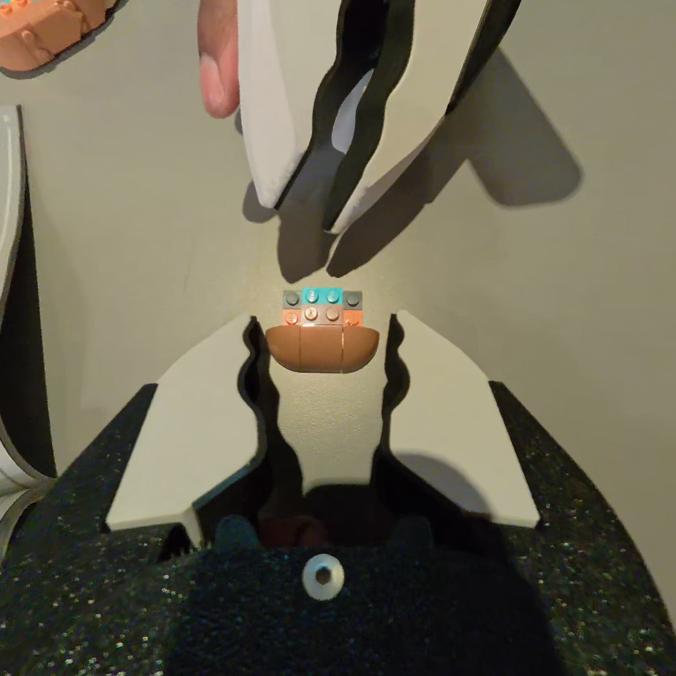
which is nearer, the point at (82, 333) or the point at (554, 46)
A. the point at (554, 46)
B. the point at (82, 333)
B

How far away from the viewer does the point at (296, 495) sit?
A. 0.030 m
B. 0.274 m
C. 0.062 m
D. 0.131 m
D

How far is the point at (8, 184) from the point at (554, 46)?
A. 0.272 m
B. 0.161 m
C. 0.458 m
A

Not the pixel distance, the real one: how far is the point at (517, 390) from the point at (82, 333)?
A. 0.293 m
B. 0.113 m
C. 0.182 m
C

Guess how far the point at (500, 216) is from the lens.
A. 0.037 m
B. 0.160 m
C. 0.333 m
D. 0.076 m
B

